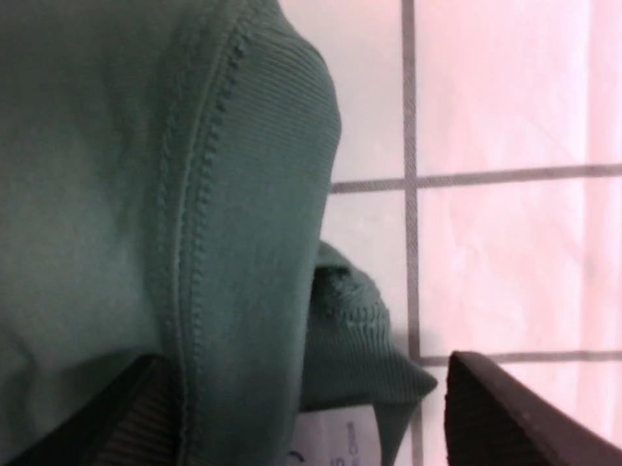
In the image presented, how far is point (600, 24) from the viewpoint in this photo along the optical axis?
11.7 cm

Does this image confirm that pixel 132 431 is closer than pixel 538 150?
Yes

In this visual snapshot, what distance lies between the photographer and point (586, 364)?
130mm

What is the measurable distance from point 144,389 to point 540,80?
0.095 m

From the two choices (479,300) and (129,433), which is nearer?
(129,433)

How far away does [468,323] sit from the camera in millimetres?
128

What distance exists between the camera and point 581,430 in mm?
86

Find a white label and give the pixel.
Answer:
[334, 439]

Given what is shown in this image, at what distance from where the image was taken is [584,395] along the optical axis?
0.432ft

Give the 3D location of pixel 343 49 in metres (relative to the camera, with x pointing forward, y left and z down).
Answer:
(0.117, -0.006, -0.036)

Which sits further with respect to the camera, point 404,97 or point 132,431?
point 404,97

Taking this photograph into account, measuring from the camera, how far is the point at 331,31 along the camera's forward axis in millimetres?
117

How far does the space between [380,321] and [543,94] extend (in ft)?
0.184

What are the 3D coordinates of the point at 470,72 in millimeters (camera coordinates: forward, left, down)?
(119, -31, -32)

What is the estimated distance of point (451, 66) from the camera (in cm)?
11.8

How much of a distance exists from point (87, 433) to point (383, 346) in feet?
0.204

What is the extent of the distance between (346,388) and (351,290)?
0.021 metres

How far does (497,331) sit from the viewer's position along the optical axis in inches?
5.06
